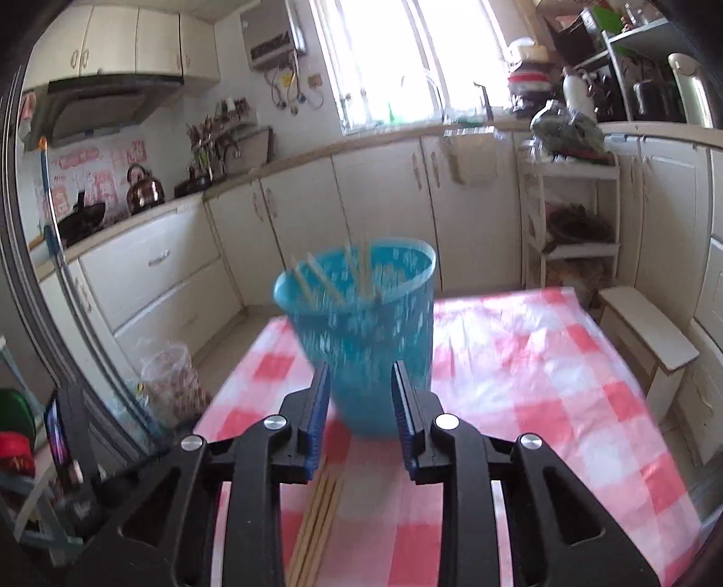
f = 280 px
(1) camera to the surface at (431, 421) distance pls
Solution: Somewhere near 80 mm.
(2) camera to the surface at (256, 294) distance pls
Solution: Somewhere near 1476 mm.
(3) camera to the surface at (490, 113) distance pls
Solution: Somewhere near 1088 mm.
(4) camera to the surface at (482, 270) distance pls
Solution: Somewhere near 1111 mm.
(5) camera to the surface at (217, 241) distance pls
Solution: Somewhere near 1344 mm.
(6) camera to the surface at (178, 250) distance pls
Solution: Somewhere near 1099 mm.
